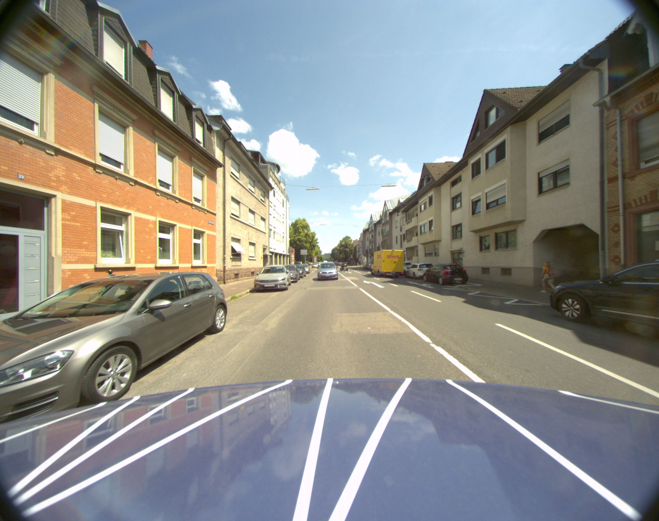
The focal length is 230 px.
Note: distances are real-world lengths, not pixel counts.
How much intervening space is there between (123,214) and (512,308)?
49.5 feet

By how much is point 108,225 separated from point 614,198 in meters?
19.0

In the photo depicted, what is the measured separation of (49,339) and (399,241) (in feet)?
135

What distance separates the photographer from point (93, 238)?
7276mm

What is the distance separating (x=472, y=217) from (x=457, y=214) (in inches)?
160

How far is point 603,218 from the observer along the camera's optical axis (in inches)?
367

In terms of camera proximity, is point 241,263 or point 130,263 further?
point 241,263

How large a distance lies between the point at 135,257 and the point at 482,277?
2091cm

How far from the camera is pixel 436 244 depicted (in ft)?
83.2

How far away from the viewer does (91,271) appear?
7.22 metres

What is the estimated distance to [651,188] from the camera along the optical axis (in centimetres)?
788

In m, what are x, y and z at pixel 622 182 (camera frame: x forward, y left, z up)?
(8.63, -10.89, 3.02)

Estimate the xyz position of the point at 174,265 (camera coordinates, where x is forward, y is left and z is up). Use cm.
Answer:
(1086, 736, -11)

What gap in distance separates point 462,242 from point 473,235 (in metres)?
2.65

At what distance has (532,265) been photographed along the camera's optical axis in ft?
42.5

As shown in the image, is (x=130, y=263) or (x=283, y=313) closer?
(x=283, y=313)

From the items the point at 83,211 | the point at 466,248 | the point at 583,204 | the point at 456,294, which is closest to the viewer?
the point at 83,211

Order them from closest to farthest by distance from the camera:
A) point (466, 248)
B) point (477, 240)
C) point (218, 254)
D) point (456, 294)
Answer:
1. point (456, 294)
2. point (218, 254)
3. point (477, 240)
4. point (466, 248)

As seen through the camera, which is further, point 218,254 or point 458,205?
point 458,205

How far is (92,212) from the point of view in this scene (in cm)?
728

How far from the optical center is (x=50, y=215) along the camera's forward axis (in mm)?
6224

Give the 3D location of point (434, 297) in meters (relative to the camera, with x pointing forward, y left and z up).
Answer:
(11.87, -5.32, -1.77)

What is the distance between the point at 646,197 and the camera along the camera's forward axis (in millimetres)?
8005
